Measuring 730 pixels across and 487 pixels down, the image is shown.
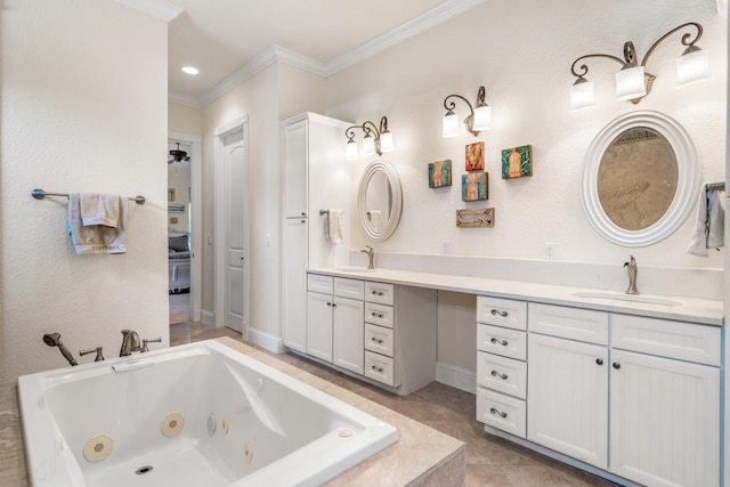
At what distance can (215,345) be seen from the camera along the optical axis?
6.84 ft

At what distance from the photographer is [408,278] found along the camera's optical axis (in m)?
2.67

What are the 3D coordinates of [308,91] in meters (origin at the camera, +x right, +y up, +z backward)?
(-0.56, 1.51, -3.88)

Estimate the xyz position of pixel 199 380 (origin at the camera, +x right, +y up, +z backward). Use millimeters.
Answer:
(-848, -699, -1988)

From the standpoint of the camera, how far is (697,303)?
1.76 m

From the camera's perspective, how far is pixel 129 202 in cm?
268

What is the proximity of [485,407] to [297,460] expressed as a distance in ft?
4.62

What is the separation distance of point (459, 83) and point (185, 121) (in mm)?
3555

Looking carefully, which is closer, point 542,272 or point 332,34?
point 542,272

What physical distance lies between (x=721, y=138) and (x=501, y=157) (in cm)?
110

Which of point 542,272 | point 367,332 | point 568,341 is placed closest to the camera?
point 568,341

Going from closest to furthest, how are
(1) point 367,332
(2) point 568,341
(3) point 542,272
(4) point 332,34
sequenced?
1. (2) point 568,341
2. (3) point 542,272
3. (1) point 367,332
4. (4) point 332,34

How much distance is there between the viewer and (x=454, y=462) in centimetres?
115

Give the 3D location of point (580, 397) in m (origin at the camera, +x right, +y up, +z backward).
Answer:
(0.98, -0.71, -1.78)

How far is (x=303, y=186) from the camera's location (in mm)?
3461

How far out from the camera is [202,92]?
471cm

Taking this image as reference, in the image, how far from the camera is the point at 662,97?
1.97 metres

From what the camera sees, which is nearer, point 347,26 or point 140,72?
point 140,72

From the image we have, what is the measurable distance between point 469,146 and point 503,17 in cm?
86

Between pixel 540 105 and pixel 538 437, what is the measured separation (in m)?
1.90

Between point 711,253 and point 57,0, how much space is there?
12.8ft

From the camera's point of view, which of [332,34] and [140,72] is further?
[332,34]

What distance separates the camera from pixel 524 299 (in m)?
1.96
